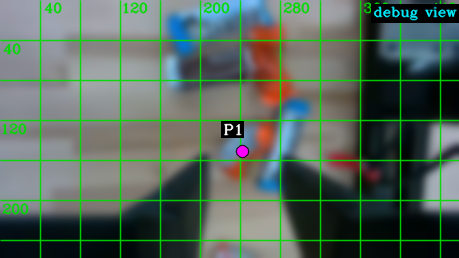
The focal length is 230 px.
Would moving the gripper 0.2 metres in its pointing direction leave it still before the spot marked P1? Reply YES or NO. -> NO
